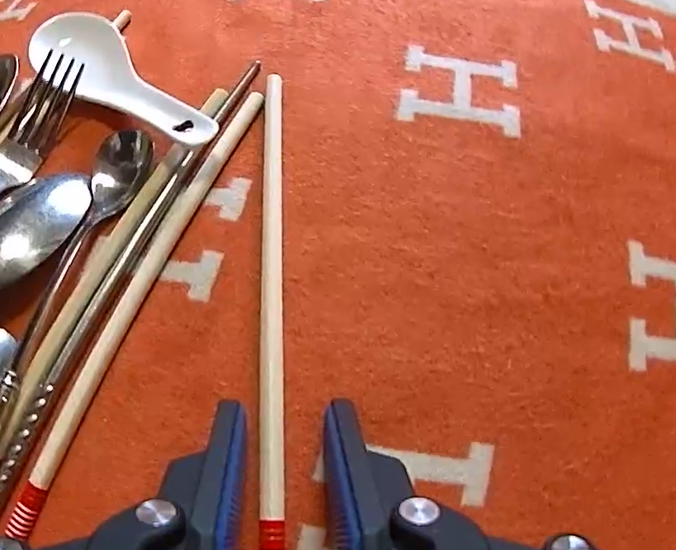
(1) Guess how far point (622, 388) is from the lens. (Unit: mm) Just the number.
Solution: 129
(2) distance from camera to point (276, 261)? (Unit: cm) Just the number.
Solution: 14.5
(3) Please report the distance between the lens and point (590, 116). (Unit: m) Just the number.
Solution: 0.174
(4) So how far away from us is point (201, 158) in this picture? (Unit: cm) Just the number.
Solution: 16.5
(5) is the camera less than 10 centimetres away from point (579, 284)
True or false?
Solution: false
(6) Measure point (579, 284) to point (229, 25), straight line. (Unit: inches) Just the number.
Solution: 6.8
